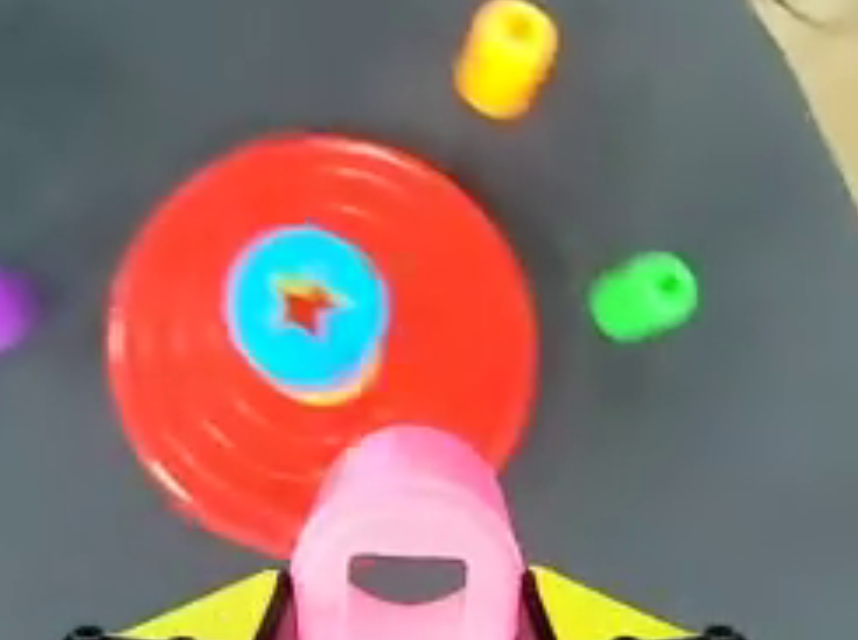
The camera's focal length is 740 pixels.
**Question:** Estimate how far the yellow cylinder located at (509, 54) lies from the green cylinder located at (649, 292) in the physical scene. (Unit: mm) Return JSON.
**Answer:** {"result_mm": 108}

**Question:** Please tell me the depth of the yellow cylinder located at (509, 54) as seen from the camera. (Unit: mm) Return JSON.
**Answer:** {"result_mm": 281}

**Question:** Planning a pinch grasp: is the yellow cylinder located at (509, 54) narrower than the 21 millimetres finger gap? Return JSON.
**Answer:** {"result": false}

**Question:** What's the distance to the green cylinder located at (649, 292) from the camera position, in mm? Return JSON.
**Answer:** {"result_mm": 271}

